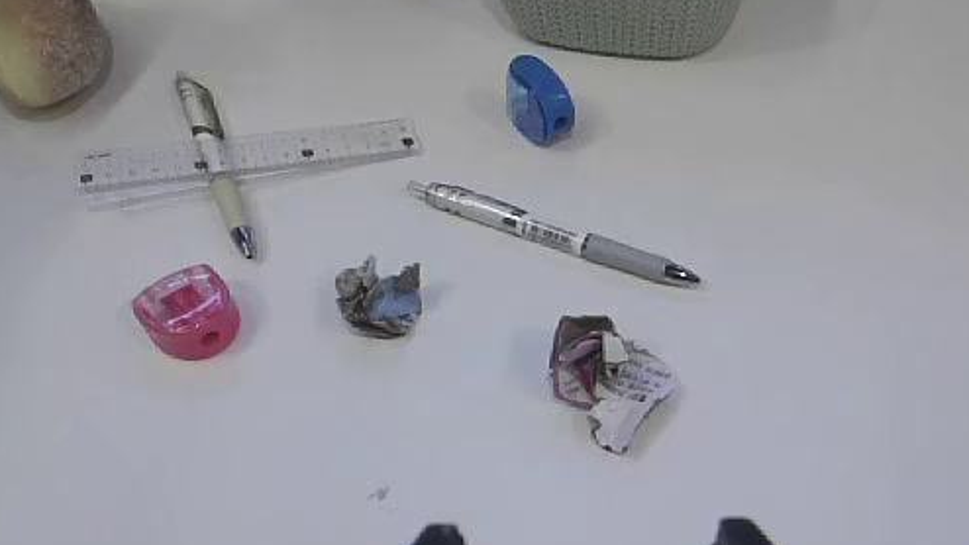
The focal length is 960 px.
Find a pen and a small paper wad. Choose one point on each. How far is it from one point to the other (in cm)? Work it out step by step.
Pen: at (454, 198), depth ≈ 46.0 cm
Small paper wad: at (607, 375), depth ≈ 38.9 cm
Offset in the image plane ≈ 10.9 cm
Depth offset = 46.0 - 38.9 = 7.1 cm
Straight-line distance = √(offset in the image plane² + depth offset²) = √(10.9² + 7.1²) = 13.0 cm
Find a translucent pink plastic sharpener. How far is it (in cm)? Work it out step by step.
Pixel: (187, 310)
Edges: (167, 277), (214, 354)
Apparent size = √((214 - 167)² + (354 - 277)²) = 90 px
Physical size ≈ 4.0 cm
Depth = focal length × physical size / apparent size = 960 × 4.0 / 90 = 42.7 cm
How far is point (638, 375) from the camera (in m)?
0.398
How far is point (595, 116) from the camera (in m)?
0.511
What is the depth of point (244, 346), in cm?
41.7
